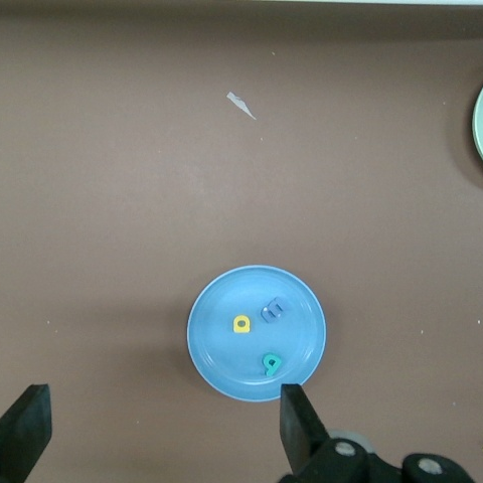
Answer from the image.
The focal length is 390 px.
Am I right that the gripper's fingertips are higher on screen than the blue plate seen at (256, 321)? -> No.
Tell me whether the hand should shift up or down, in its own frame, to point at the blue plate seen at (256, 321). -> It's down.
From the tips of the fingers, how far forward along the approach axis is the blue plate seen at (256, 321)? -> 0.403 m or so.
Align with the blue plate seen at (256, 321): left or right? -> My answer: right.
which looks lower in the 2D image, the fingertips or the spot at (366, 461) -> In the 2D image, the spot at (366, 461) appears lower than the fingertips.
